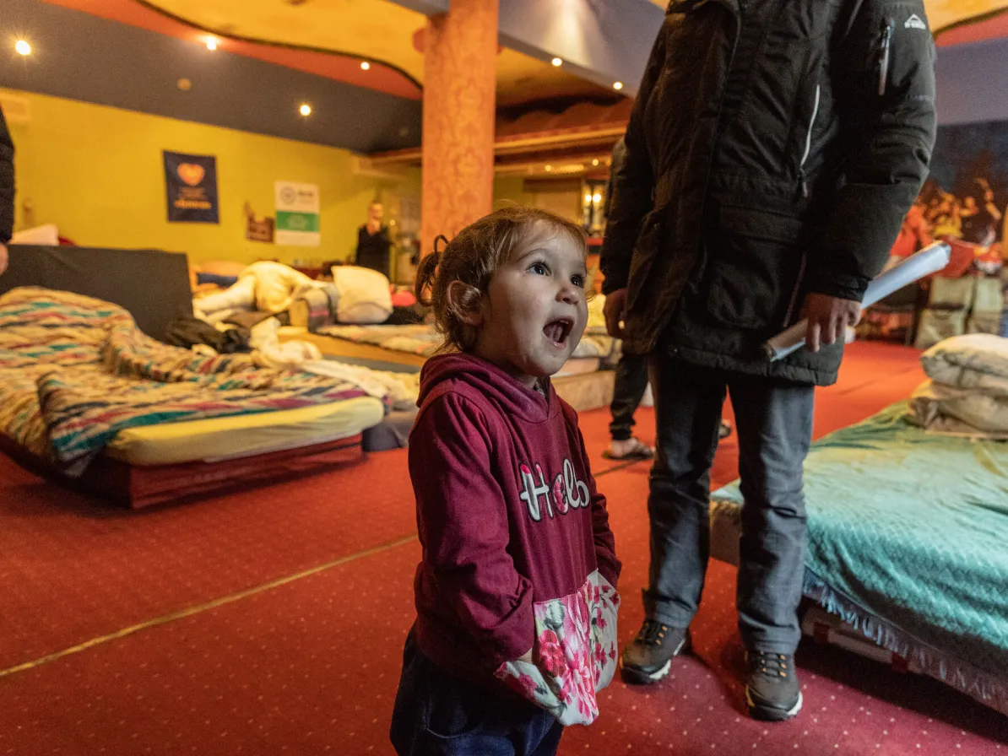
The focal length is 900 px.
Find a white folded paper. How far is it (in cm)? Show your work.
Location: (872, 294)
Endpoints: (767, 353), (951, 248)
Size in the image = √((951 − 767)² + (353 − 248)²) = 212 px
Physical size ≈ 37.0 cm
Distance from the camera = focal length × physical size ÷ size in the image = 900 × 37.0 ÷ 212 = 157.1 cm
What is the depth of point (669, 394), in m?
1.726
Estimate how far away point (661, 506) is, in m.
1.784
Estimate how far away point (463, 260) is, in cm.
118.5
